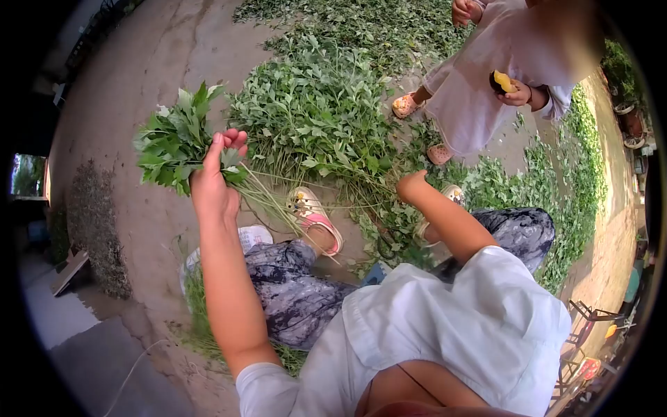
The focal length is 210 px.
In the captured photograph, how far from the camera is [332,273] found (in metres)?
0.755

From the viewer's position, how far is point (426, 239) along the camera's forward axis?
68.3cm

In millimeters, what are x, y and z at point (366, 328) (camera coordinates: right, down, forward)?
(35, 153, 227)

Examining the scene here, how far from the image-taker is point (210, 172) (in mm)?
208

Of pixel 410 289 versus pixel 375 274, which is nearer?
pixel 410 289

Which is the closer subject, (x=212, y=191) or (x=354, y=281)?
(x=212, y=191)

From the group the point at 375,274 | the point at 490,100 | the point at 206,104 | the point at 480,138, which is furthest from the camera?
the point at 375,274

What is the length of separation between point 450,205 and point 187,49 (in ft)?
4.644

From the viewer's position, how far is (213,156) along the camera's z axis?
212 mm

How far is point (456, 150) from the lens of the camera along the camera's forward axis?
19.40 inches

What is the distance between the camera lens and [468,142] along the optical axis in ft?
1.435

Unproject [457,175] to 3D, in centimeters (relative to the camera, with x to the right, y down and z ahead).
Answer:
(46.1, -11.1, 72.6)

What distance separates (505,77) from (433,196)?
0.862 feet

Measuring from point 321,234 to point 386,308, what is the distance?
0.415 metres

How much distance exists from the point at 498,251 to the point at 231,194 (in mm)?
392

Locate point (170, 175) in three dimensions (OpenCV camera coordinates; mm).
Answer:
(-181, -31, 176)

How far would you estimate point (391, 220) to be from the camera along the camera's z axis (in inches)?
28.97

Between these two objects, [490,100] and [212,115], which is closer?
[490,100]

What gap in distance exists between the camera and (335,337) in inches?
9.72

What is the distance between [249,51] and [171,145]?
0.889 metres

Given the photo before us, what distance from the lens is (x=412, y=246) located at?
0.742 meters

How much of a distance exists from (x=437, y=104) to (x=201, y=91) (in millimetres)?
503

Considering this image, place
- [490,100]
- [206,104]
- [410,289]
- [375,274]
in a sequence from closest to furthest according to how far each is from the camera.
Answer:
[206,104], [410,289], [490,100], [375,274]
